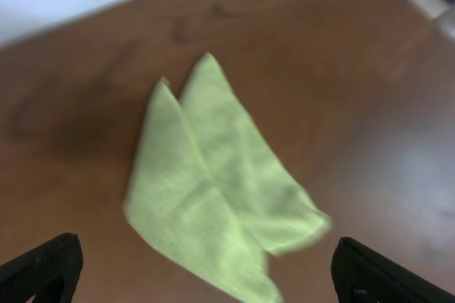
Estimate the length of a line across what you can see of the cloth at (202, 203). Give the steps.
Actual span ≈ 18.9 cm
Opposite edges: (148, 242), (273, 153)
Span in pixels = √((273 − 148)² + (242 − 153)²) = 153 px
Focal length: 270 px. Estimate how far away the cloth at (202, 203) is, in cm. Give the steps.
Distance from the camera = focal length × actual span / span in pixels = 270 × 18.9 / 153 = 33.4 cm
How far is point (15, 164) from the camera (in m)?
0.28
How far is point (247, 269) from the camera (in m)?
0.30
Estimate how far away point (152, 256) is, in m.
0.28
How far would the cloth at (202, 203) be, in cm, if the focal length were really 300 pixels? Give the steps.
Distance from the camera = focal length × actual span / span in pixels = 300 × 18.9 / 153 = 37.1 cm
